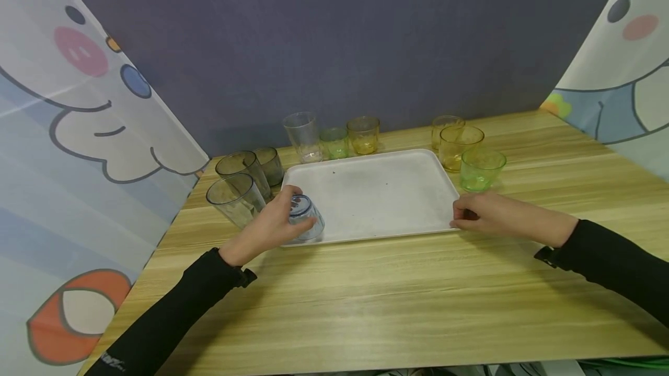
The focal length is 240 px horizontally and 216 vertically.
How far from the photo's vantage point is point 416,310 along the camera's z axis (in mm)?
335

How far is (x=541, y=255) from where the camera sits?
1.103 ft

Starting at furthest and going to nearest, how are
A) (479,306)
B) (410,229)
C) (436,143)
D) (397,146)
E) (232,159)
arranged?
1. (397,146)
2. (436,143)
3. (232,159)
4. (410,229)
5. (479,306)

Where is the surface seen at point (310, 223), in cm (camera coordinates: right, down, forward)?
(-4.6, 6.8, 40.4)

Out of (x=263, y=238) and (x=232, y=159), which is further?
(x=232, y=159)

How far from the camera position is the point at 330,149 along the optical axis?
0.62 meters

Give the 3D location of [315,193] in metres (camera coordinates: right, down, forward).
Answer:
(-0.050, 0.014, 0.552)

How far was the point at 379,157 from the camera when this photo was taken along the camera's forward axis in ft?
1.98

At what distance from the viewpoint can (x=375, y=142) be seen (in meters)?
0.60

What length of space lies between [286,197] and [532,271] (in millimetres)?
395

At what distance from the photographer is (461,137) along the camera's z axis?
1.761 feet

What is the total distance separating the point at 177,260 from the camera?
1.565 ft

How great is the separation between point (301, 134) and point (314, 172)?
110mm

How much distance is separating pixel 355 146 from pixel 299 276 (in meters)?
0.39

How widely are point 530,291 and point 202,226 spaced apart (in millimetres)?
616

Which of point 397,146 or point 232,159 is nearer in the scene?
point 232,159

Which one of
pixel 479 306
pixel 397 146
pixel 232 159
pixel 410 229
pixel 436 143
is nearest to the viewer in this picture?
pixel 479 306

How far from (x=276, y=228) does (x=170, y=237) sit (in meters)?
0.32

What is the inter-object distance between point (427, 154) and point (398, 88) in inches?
7.82

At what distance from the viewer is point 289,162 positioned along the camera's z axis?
0.67 m

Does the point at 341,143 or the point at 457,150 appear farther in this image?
the point at 341,143

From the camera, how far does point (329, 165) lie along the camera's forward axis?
24.16 inches

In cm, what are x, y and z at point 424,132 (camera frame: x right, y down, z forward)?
(25.0, -17.6, 67.0)
